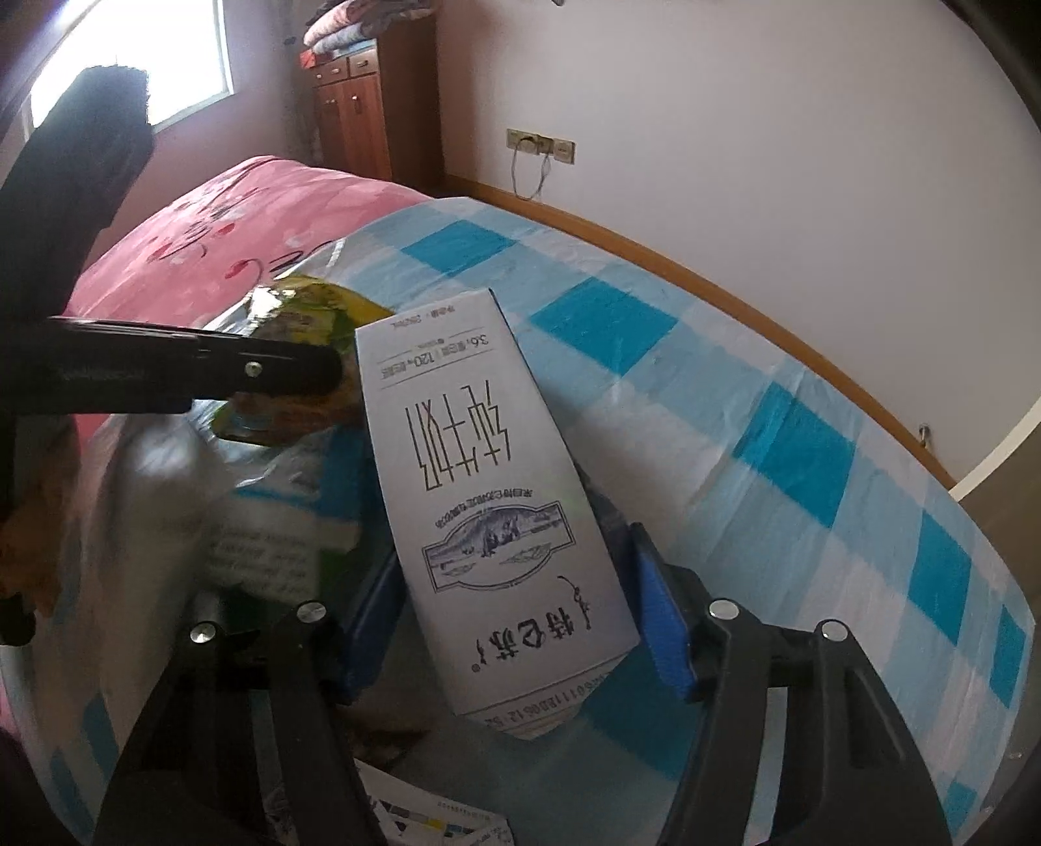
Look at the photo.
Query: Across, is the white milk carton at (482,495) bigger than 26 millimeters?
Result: yep
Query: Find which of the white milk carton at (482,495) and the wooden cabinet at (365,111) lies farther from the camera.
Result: The wooden cabinet is more distant.
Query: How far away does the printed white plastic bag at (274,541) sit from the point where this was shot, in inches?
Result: 3.8 inches.
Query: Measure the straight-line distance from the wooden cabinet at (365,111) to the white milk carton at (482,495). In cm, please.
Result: I get 209.0 centimeters.
